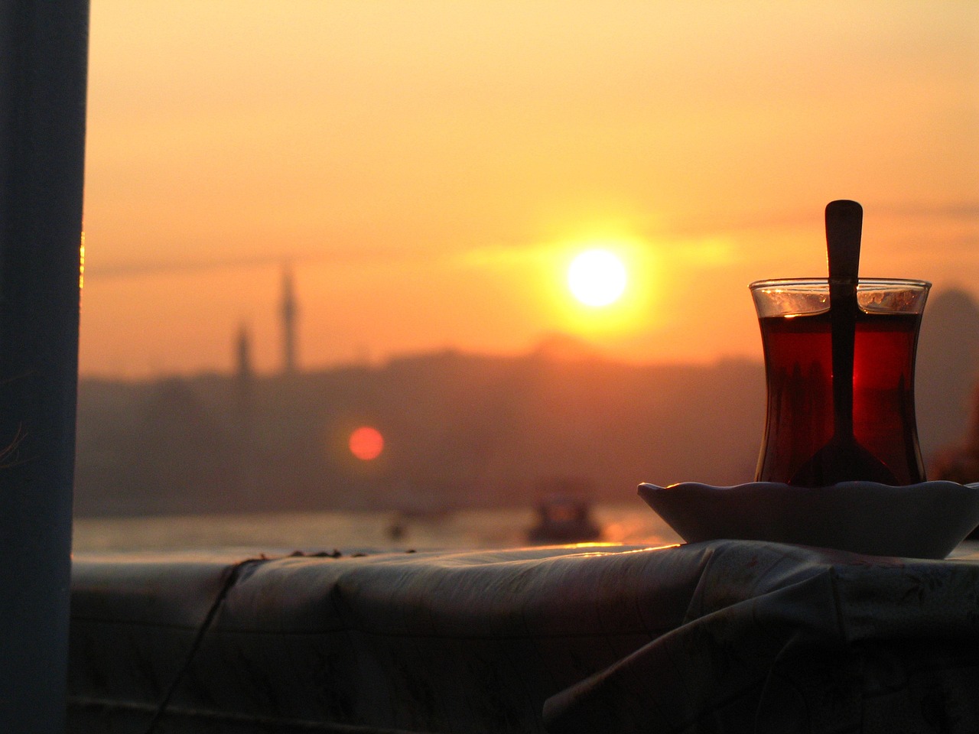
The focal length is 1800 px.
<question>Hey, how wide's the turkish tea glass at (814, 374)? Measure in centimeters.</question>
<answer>approximately 6.4 centimeters</answer>
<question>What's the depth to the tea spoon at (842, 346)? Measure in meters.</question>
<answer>approximately 0.564 meters</answer>
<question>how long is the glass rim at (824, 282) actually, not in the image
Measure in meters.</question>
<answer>approximately 0.058 meters</answer>
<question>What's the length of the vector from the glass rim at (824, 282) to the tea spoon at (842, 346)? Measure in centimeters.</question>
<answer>approximately 2.2 centimeters</answer>
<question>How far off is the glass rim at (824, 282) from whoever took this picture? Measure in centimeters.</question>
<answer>approximately 57.1 centimeters</answer>
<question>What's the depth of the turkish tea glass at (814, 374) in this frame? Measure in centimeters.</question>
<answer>approximately 57.0 centimeters</answer>
